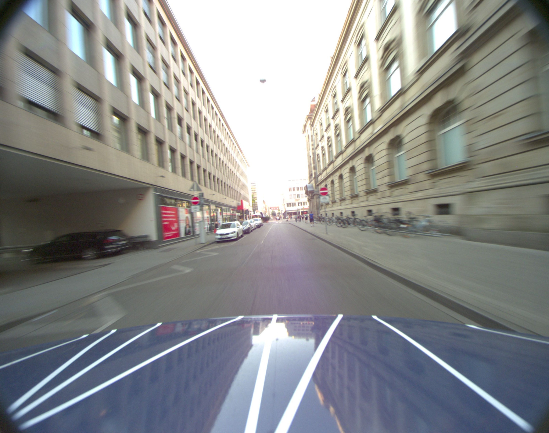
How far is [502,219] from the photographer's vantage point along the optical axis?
221 inches

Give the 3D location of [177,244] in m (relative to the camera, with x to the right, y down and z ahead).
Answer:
(-7.53, 2.02, 14.75)

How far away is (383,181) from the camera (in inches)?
522

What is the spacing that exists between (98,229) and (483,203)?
1895 cm

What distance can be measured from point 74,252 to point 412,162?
711 inches

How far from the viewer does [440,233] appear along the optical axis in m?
8.57

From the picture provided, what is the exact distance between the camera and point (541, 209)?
15.6ft

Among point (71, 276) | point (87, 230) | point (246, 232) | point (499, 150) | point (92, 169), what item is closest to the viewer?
point (499, 150)

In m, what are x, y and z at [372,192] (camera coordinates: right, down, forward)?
(7.42, -1.98, 14.71)

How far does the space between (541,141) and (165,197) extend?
1670cm

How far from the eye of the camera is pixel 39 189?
10123mm

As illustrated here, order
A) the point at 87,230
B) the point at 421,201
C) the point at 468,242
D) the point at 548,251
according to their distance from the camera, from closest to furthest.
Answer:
1. the point at 548,251
2. the point at 468,242
3. the point at 421,201
4. the point at 87,230

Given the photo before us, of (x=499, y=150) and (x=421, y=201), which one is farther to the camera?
(x=421, y=201)

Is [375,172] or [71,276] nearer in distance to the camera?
[71,276]

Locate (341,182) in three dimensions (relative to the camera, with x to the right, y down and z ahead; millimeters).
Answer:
(7691, -4247, 22544)

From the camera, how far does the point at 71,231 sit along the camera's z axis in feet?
40.5

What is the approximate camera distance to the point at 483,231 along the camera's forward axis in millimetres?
6165

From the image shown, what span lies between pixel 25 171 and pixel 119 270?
4869mm

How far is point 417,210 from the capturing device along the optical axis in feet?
32.4

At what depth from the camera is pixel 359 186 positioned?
680 inches

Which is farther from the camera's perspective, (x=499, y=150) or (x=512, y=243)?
(x=499, y=150)

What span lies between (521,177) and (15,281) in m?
17.1

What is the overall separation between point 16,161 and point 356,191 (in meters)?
20.8
